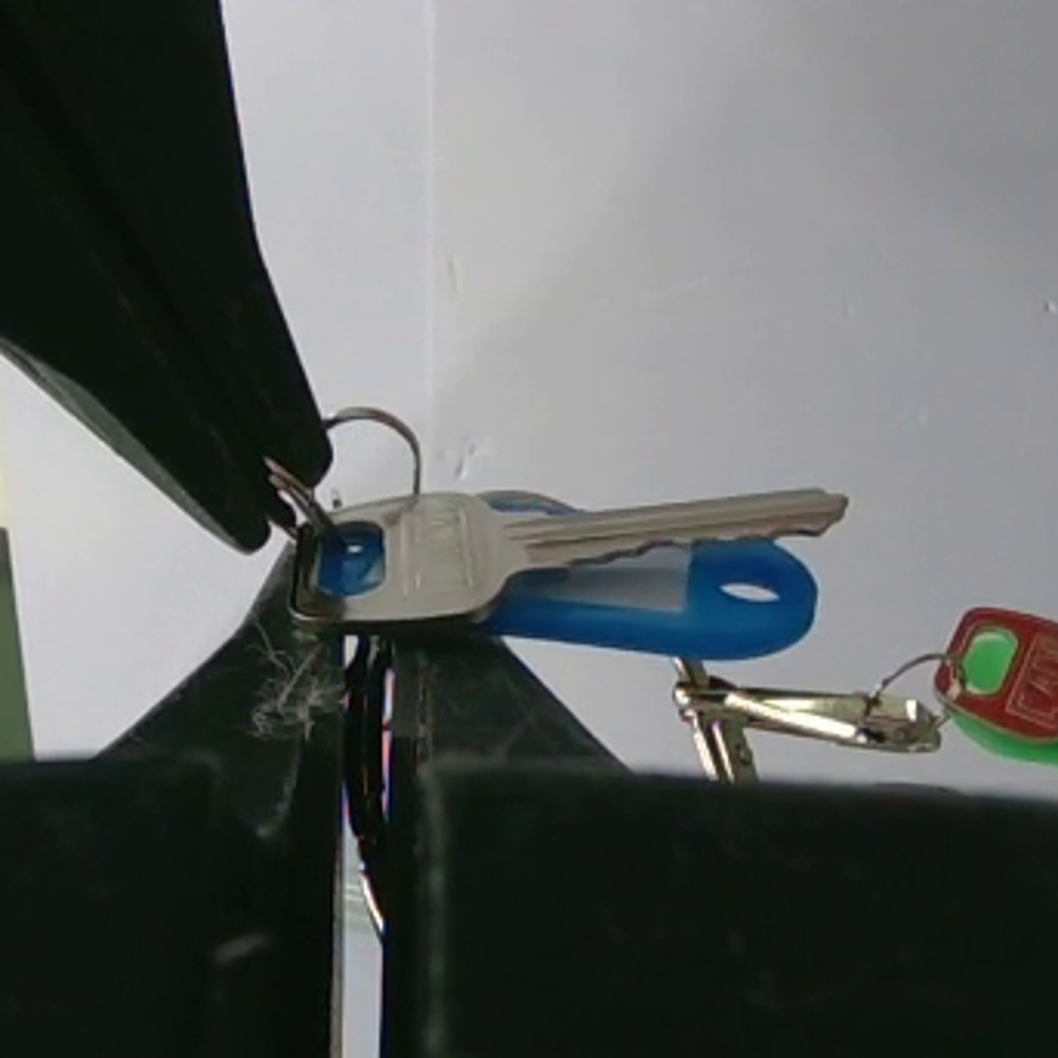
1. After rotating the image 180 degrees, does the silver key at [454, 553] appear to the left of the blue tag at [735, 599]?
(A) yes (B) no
B
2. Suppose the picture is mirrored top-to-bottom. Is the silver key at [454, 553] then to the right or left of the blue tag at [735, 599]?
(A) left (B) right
A
